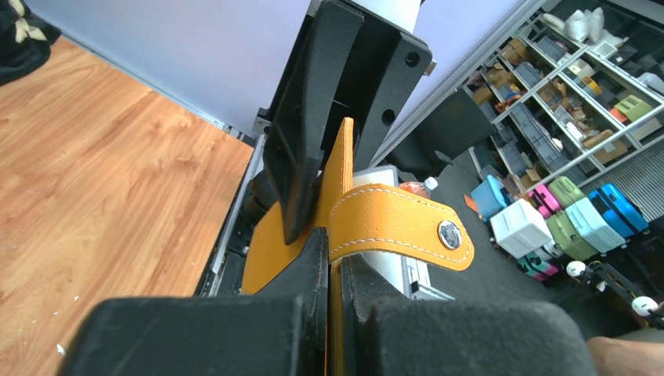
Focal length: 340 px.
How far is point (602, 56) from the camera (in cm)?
430.1
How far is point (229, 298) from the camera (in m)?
0.04
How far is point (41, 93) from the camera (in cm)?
58.6
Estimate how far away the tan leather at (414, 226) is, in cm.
11.1
